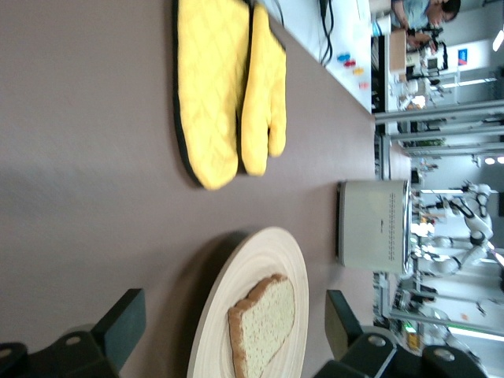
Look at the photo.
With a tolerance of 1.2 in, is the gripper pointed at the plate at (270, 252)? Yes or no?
no

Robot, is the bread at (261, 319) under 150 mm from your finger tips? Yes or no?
no

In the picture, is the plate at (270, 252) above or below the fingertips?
above

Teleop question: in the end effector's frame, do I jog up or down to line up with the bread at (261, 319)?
down

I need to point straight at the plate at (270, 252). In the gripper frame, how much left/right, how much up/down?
right by 1.3 in and down by 1.7 in

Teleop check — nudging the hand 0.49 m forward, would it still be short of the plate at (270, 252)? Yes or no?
no

